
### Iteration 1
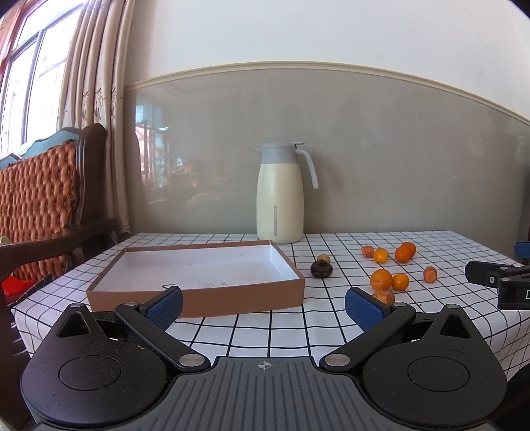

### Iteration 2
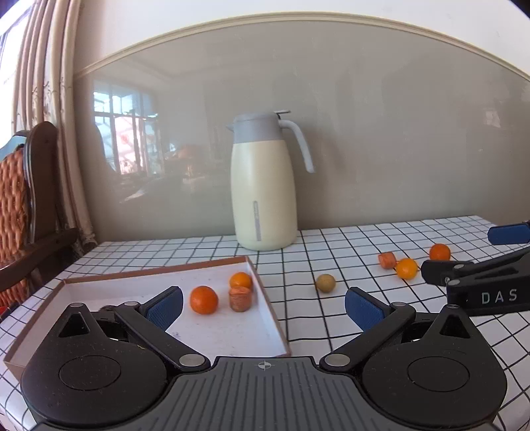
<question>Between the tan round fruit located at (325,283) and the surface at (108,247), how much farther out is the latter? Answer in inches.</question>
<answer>9.9</answer>
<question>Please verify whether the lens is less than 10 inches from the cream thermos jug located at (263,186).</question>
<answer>Nope</answer>
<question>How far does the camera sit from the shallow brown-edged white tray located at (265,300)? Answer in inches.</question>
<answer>10.8</answer>
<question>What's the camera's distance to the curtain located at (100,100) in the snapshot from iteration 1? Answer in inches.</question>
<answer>26.7</answer>
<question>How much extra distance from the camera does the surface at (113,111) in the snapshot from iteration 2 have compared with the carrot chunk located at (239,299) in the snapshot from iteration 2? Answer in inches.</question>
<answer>9.6</answer>
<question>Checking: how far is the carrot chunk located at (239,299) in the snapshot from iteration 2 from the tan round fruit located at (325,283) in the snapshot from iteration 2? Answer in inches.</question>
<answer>4.9</answer>
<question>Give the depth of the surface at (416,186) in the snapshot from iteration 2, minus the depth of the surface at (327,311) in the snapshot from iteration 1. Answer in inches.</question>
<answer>9.3</answer>
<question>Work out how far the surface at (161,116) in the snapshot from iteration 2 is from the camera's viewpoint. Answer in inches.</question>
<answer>22.2</answer>
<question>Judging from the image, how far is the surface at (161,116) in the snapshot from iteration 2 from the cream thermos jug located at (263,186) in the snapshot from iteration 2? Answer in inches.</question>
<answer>14.2</answer>
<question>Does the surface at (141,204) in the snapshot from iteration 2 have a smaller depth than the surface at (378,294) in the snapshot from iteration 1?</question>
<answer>Nope</answer>
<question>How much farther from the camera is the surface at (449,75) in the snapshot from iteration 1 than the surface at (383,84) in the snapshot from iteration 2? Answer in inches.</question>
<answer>6.1</answer>
